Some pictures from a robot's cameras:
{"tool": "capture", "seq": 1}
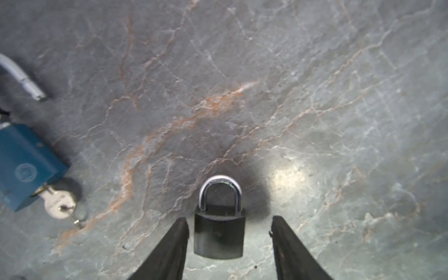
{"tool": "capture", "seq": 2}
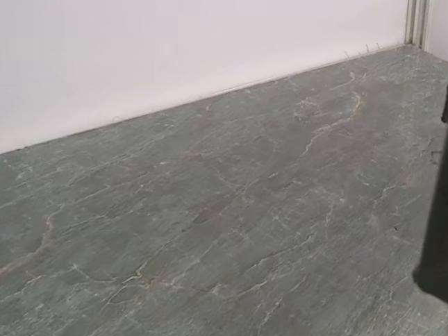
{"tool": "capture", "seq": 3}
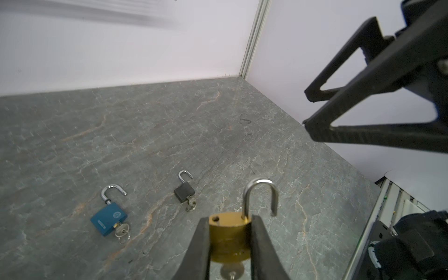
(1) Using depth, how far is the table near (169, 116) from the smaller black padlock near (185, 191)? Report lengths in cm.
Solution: around 24.7 cm
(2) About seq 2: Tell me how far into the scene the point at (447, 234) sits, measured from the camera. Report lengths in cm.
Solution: around 9.5 cm
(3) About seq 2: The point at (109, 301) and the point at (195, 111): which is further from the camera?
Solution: the point at (195, 111)
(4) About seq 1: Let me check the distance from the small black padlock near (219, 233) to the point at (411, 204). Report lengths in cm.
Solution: around 12.6 cm
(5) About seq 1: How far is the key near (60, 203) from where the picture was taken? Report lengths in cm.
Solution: around 9.9 cm
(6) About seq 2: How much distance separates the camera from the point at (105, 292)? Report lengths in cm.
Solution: around 43.8 cm
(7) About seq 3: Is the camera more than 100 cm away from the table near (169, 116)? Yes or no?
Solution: no
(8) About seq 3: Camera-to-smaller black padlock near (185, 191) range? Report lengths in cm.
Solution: around 31.6 cm
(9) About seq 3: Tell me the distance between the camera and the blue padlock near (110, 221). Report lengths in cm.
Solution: around 24.8 cm
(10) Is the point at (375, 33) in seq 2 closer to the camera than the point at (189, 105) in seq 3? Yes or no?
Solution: no
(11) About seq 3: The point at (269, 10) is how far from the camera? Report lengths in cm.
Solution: around 68.2 cm
